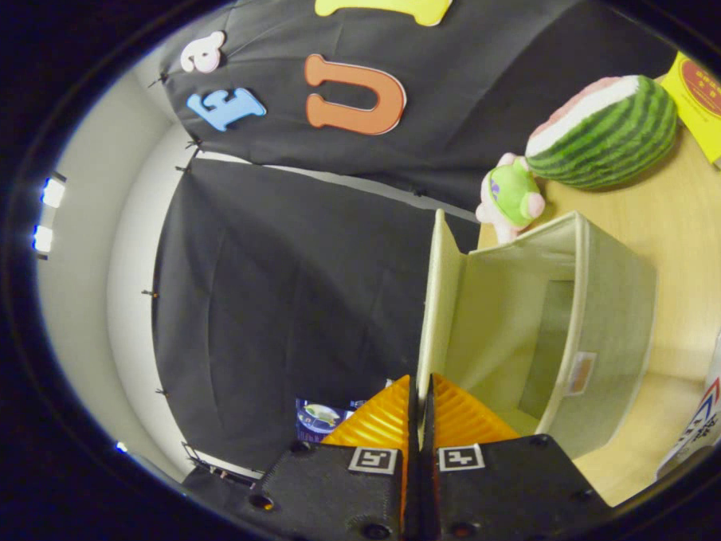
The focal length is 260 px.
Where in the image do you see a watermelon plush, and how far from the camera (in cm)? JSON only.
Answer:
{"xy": [603, 131], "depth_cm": 14.6}

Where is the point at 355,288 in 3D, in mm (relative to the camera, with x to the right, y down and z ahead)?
(-19, 75, 961)

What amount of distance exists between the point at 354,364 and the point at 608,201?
984 millimetres

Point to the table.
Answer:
(695, 219)

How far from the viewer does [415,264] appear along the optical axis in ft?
3.16

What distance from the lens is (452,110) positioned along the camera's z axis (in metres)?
0.48

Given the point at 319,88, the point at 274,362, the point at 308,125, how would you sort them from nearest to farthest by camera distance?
the point at 319,88 → the point at 308,125 → the point at 274,362

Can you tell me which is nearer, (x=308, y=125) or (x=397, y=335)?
(x=308, y=125)

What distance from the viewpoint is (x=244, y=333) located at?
36.04 inches

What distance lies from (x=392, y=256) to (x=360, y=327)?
32.8 cm

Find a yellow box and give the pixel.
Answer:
(711, 111)

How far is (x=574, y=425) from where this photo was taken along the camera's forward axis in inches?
4.68

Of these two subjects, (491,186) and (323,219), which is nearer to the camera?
(491,186)

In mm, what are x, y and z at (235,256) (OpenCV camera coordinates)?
(-509, -63, 942)

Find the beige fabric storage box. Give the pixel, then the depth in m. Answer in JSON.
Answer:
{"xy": [615, 315], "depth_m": 0.131}

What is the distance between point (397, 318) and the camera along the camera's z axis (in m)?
0.96

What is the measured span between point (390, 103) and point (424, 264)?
67.0cm

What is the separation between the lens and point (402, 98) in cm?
49.9

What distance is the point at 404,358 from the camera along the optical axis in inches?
37.56

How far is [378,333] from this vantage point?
0.96 m

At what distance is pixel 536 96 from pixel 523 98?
1.34 inches
